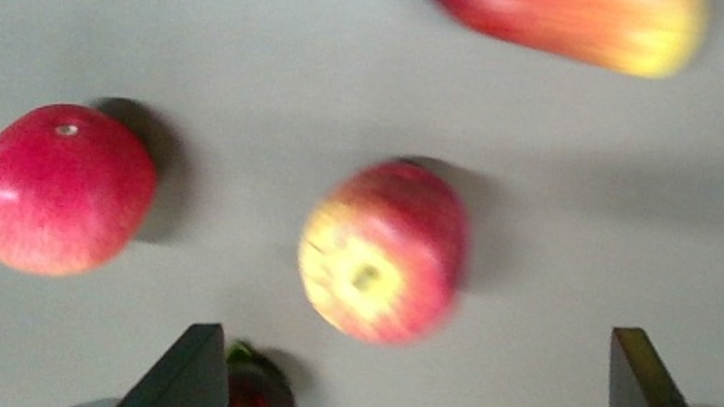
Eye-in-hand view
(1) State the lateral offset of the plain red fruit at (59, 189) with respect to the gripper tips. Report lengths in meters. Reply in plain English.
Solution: The lateral move that lines the hand up with the plain red fruit at (59, 189) is 0.163m to the left.
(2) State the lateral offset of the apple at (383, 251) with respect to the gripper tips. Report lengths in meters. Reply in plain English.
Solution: The lateral move that lines the hand up with the apple at (383, 251) is 0.019m to the left.
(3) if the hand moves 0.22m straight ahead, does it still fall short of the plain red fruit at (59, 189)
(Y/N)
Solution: N
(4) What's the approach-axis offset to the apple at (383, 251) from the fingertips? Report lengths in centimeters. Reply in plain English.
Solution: Moving straight along its axis, the tool tip reaches the level of the apple at (383, 251) after 9.0cm.
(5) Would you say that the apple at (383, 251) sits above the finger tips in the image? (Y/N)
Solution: Y.
